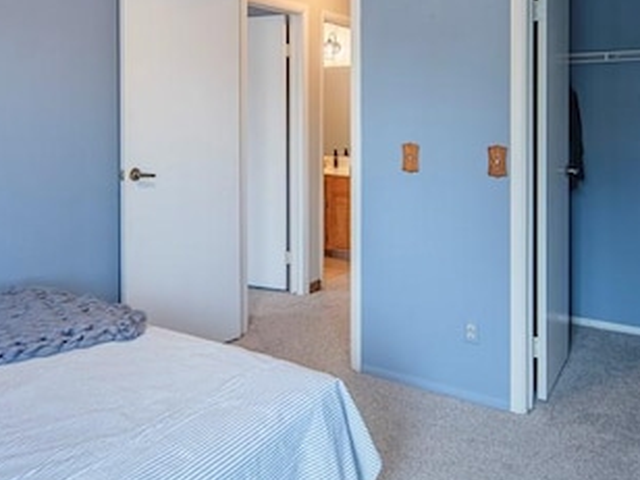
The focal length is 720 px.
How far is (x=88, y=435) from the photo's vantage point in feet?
5.09

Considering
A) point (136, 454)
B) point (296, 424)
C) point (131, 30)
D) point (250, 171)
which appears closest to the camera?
point (136, 454)

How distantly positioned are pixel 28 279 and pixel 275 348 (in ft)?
4.80

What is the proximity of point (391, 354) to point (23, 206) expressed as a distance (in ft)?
6.07

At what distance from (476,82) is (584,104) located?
1529 mm

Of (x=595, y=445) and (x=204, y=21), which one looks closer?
(x=595, y=445)

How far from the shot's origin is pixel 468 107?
3211 mm

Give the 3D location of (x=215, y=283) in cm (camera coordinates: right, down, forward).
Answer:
(-58, 24, 396)

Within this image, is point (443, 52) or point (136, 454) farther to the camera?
point (443, 52)

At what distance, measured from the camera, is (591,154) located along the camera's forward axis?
14.5ft

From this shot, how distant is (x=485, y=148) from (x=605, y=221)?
162 cm

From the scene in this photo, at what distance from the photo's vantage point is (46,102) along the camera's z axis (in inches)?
125

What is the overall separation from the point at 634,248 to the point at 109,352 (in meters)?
3.34

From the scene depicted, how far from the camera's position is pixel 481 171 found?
3.20 meters

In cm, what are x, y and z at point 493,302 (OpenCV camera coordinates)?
(77, 28, 324)

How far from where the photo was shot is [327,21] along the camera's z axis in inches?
223

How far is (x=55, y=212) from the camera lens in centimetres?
325

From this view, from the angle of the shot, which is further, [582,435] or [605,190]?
[605,190]

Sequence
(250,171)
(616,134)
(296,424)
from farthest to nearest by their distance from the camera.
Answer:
(250,171), (616,134), (296,424)

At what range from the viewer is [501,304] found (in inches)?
127

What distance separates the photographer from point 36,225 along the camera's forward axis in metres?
3.16

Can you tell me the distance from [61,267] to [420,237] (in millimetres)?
1674

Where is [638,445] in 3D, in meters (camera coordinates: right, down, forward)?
(1.24, 0.80, 2.86)
